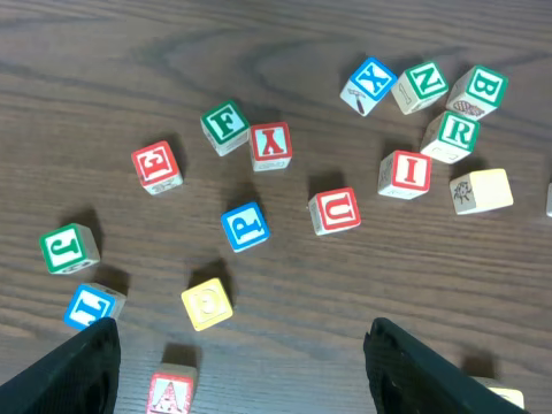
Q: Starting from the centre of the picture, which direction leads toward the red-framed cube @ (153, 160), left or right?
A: Left.
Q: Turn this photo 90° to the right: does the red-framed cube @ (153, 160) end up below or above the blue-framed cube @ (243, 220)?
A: Above.
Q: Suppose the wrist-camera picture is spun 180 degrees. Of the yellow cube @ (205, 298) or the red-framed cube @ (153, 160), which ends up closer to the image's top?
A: The yellow cube.
